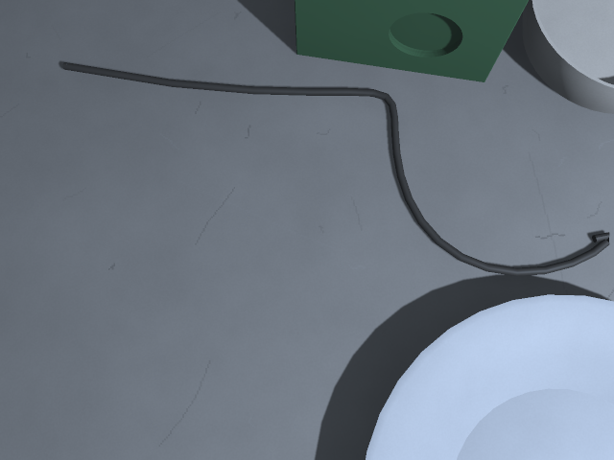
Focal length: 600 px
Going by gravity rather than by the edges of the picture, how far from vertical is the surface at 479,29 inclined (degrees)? 0
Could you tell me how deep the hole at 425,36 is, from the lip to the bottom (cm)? 0.4
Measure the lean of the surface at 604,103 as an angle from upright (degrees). 11
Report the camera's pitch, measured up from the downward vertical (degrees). 16
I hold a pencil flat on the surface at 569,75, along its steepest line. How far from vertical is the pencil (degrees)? 5
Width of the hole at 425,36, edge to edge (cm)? 3.2
